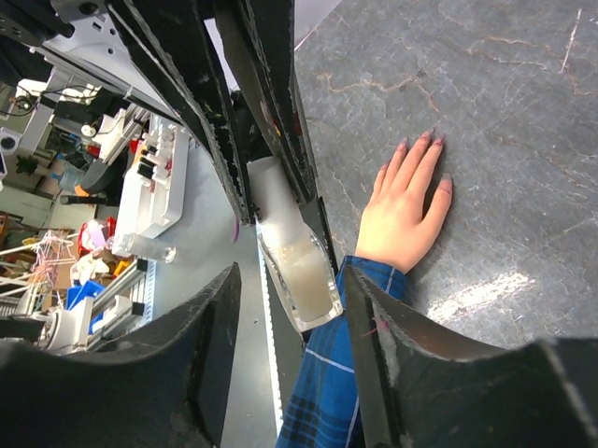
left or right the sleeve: Right.
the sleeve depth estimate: 34 cm.
